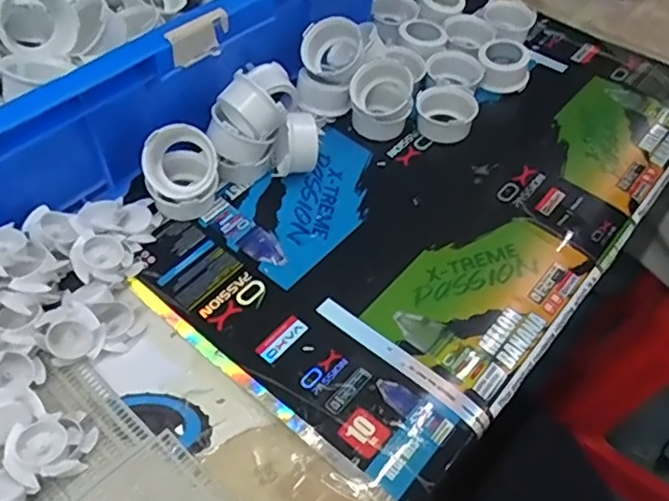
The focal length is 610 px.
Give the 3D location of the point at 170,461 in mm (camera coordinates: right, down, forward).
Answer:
(-99, 128, 368)

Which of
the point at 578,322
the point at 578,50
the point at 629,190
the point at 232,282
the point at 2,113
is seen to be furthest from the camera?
the point at 578,322

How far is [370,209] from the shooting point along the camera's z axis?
1.619 ft

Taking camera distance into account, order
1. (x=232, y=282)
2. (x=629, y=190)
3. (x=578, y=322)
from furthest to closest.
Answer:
(x=578, y=322) > (x=629, y=190) > (x=232, y=282)

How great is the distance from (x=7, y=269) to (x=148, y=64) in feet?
0.537

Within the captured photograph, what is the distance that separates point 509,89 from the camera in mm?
576

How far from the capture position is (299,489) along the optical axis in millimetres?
361

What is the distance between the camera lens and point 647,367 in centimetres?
84.9

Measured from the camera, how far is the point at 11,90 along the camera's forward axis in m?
0.414

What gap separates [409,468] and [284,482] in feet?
0.246

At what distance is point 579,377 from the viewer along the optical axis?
0.954 meters

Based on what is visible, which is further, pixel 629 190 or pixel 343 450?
pixel 629 190

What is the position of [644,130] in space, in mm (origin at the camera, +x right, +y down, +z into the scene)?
(284, -110, 556)

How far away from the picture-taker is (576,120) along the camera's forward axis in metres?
0.552

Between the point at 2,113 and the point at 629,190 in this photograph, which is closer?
the point at 2,113

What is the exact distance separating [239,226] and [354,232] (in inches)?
3.56

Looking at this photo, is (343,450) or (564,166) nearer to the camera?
(343,450)

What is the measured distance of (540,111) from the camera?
56.9 centimetres

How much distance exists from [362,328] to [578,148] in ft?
0.878

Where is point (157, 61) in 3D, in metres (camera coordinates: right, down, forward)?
(-0.121, -0.130, 0.417)

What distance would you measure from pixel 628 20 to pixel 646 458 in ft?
2.656

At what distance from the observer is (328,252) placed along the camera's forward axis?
471mm

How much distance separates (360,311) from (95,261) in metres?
0.190
